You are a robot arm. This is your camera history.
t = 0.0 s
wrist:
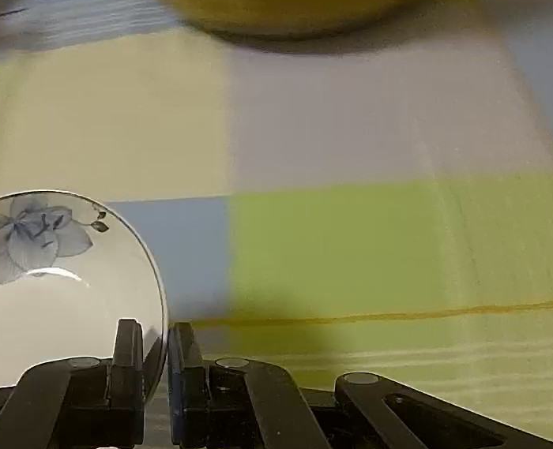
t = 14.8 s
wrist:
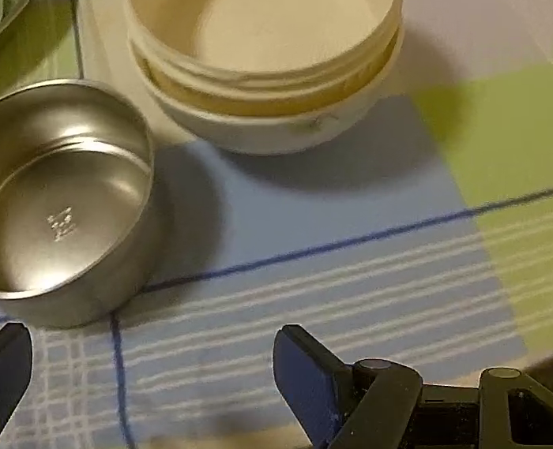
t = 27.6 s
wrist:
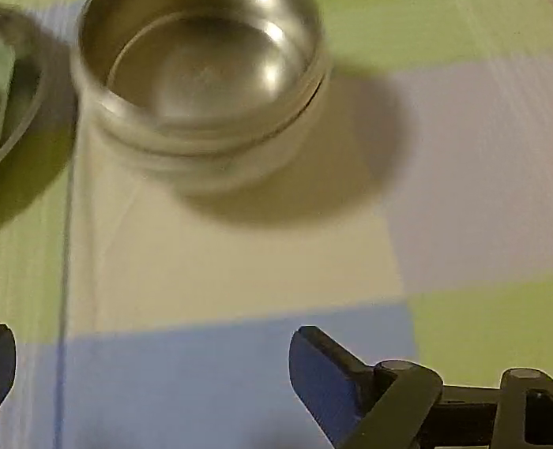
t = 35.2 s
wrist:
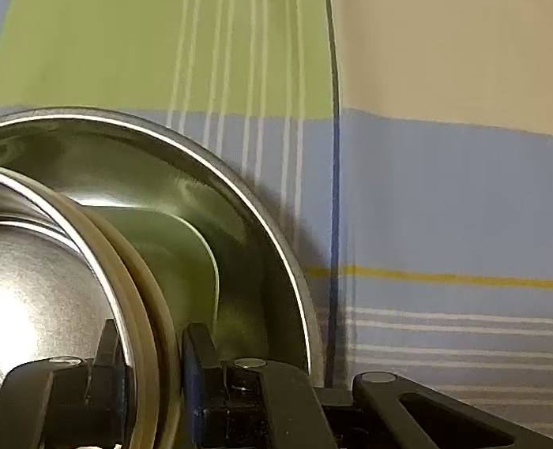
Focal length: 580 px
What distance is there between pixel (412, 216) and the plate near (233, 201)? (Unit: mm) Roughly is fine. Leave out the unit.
79
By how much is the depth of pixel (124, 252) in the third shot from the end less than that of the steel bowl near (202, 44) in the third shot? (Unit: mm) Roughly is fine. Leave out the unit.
68
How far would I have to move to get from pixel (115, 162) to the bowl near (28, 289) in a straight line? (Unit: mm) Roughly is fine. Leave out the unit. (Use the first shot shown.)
158
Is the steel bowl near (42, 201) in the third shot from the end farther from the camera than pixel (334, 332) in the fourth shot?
Yes.
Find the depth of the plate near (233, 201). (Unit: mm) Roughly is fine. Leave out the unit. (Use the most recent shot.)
216
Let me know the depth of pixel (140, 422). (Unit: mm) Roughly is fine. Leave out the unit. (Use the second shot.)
232
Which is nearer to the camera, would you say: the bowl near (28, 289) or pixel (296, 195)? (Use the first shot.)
bowl near (28, 289)
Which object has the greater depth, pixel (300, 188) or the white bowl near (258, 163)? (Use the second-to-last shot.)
pixel (300, 188)
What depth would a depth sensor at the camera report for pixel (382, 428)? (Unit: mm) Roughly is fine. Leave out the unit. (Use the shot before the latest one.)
79
